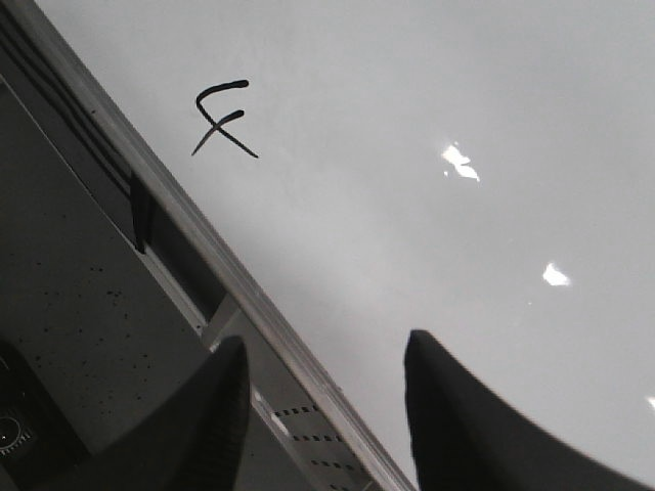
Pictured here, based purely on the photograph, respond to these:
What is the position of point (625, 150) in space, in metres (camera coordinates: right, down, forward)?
(0.140, -0.040, 0.240)

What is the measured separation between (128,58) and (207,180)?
95 mm

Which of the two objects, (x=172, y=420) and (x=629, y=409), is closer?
(x=172, y=420)

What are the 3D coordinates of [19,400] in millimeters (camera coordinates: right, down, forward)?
(-528, 281, 856)

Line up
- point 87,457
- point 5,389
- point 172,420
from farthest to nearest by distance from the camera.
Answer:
point 87,457
point 5,389
point 172,420

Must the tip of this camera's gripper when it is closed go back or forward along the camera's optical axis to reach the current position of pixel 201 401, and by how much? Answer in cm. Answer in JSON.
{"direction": "back", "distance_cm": 3.4}

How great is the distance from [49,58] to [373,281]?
26.9cm

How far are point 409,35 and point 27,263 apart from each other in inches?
41.81

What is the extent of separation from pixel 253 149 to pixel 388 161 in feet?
0.284

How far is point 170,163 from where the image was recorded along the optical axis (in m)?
0.335

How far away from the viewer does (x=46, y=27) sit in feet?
1.137

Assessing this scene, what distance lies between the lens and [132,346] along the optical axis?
105.5 cm

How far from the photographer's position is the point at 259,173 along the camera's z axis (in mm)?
313

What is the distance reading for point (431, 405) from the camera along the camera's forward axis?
0.308 feet

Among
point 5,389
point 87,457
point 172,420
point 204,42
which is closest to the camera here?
point 172,420

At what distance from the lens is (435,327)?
0.954 ft

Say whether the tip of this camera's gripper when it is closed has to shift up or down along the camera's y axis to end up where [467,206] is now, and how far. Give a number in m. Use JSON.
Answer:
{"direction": "up", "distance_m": 0.047}

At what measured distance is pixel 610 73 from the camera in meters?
0.236

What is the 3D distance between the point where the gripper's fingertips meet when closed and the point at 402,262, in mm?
179

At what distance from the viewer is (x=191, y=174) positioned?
1.085ft

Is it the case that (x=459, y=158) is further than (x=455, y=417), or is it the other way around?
(x=459, y=158)

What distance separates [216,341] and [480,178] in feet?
1.541

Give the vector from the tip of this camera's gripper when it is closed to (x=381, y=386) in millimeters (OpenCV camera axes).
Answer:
(30, 62, 193)

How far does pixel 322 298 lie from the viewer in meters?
0.314

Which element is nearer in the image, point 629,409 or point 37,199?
point 629,409

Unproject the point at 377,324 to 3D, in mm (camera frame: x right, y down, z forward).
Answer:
(28, 55, 304)

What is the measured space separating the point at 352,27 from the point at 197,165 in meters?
0.131
